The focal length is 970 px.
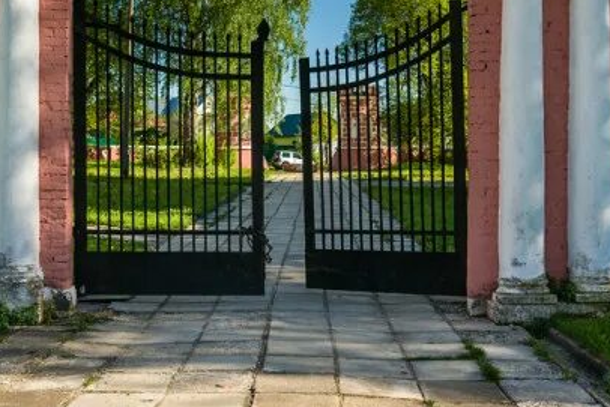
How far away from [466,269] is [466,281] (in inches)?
3.9

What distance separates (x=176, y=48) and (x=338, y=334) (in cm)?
263

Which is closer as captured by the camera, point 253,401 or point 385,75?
point 253,401

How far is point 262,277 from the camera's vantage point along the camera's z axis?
8.32 m

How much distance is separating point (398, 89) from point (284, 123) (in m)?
8.11

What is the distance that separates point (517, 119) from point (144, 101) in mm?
3118

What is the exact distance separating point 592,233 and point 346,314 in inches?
82.0

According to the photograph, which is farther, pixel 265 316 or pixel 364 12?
pixel 364 12

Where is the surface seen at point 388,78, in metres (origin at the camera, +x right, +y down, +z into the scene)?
(0.72, -1.09, 8.43)

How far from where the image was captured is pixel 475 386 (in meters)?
5.96

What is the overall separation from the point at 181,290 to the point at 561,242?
3161 millimetres

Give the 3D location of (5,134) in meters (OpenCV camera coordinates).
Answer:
(-2.34, -0.54, 7.46)

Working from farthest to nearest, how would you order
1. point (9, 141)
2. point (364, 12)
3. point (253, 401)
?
point (364, 12)
point (9, 141)
point (253, 401)

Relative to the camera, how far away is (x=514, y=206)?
771 centimetres

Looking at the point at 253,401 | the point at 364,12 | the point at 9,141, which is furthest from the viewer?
the point at 364,12

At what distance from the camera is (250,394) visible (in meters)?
5.65

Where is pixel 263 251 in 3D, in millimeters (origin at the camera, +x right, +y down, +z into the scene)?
(-355, 402, 8307)

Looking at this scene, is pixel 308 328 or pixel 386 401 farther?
pixel 308 328

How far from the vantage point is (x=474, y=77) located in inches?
312

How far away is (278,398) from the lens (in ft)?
18.3

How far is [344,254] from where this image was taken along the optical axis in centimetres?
865

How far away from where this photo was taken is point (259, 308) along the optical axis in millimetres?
8421

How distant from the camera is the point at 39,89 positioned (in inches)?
298
